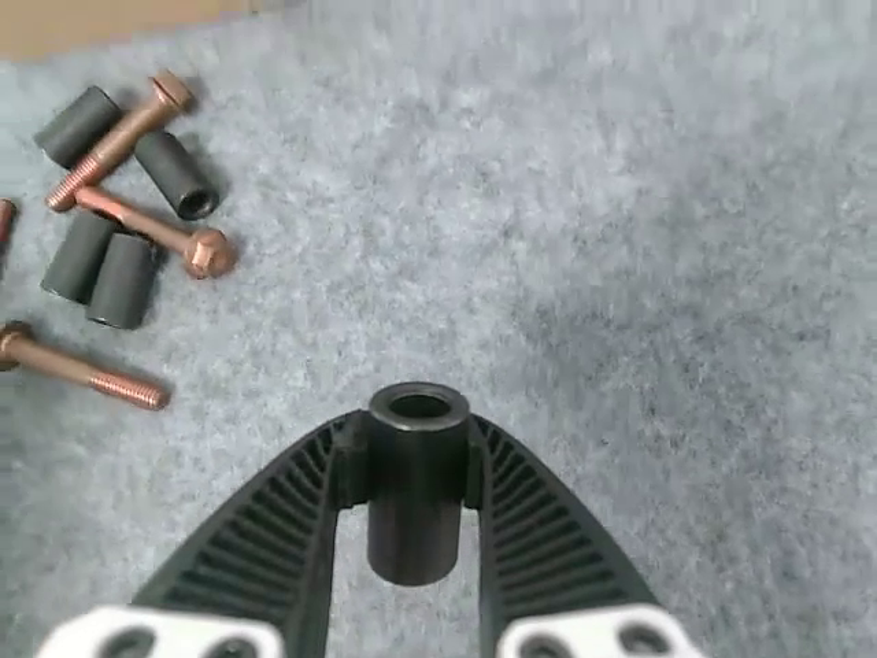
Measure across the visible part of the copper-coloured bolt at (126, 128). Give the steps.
Physical size ≈ 7.4 cm
Edges: (46, 197), (182, 81)
Size in pixels = √((182 - 46)² + (197 - 81)²) = 179 px
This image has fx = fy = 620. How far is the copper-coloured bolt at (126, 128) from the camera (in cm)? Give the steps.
Depth = focal length × physical size / size in pixels = 620 × 7.4 / 179 = 25.6 cm
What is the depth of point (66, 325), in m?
0.25
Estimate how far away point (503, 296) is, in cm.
23.0
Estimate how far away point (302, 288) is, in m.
0.24
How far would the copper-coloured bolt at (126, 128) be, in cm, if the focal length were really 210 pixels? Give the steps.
Depth = focal length × physical size / size in pixels = 210 × 7.4 / 179 = 8.7 cm
